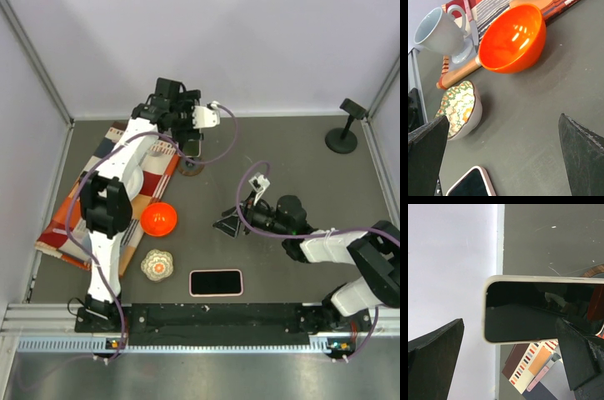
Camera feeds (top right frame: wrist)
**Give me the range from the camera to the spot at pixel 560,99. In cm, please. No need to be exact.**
28 centimetres

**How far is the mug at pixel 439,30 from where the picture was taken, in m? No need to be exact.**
0.40 metres

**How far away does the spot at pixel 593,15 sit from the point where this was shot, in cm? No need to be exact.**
30 centimetres

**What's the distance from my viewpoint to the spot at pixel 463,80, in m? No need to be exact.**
0.44 metres

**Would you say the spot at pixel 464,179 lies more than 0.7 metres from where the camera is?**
no

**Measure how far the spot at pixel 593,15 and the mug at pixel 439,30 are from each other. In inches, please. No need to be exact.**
10 inches

